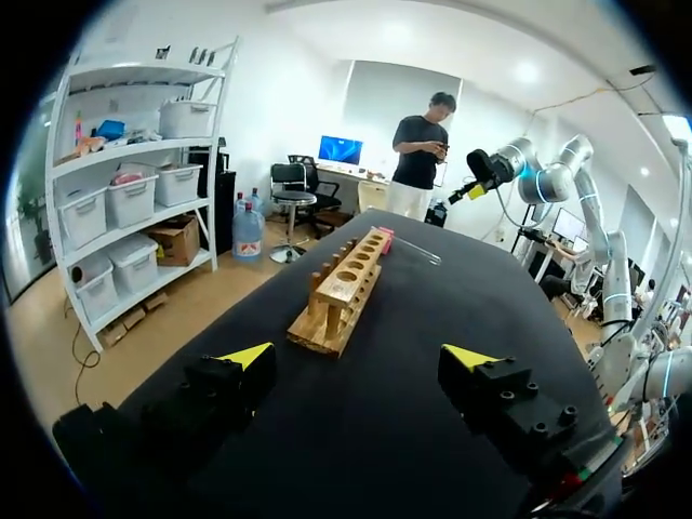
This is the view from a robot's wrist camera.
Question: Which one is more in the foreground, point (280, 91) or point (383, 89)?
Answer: point (280, 91)

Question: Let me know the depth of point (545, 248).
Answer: 2.09 meters

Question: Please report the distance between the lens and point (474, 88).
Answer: 1.96 meters

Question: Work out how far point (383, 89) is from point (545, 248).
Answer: 2.91 meters

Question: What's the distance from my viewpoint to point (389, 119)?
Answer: 2.50 meters

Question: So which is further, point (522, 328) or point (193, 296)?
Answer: point (193, 296)

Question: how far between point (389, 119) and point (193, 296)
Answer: 2.89 meters

